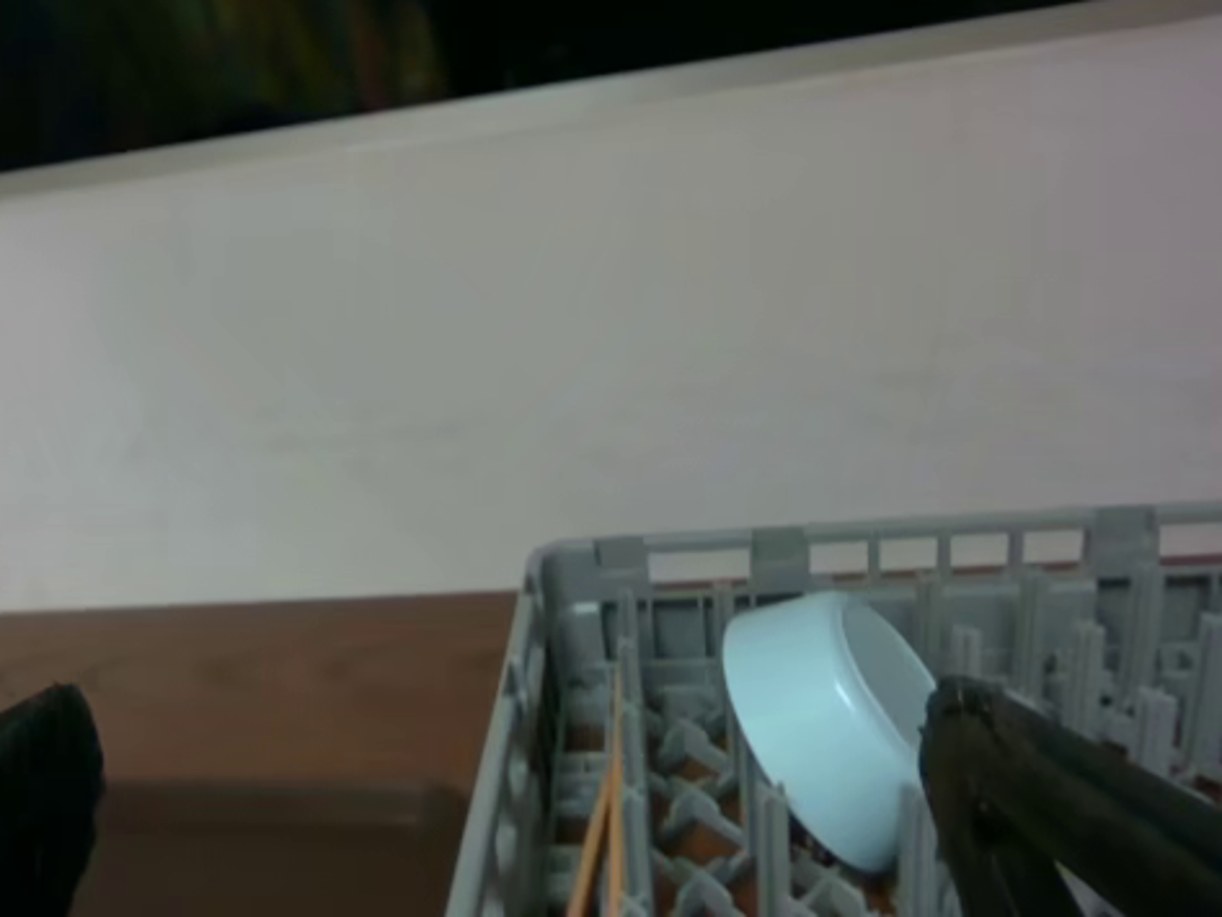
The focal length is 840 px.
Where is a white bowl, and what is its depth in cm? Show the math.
Location: (822, 670)
Opposite edges: (767, 608), (900, 798)
Span in pixels = sqrt((900 - 767)^2 + (798 - 608)^2) = 232 px
Actual span: about 9.0 cm
Distance = focal length * actual span / span in pixels = 840 * 9.0 / 232 = 32.6 cm
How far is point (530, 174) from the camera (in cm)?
59.0
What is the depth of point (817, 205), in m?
0.57
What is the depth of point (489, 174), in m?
0.59
